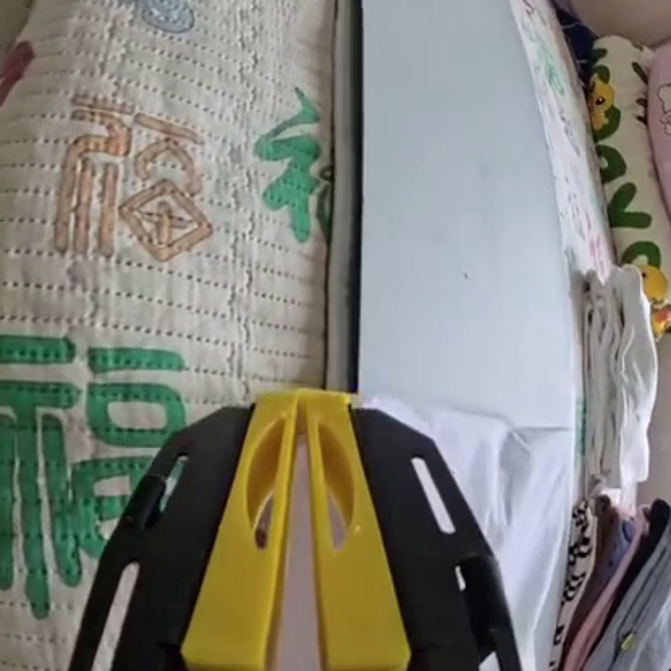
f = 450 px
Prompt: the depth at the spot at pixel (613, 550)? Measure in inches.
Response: 19.6 in.

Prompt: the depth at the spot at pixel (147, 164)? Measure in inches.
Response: 6.4 in.

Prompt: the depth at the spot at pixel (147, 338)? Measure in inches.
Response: 5.9 in.

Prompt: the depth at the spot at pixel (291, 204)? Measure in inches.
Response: 8.2 in.

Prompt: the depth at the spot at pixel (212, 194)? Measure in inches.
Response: 7.1 in.

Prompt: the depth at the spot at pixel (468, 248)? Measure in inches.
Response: 12.1 in.

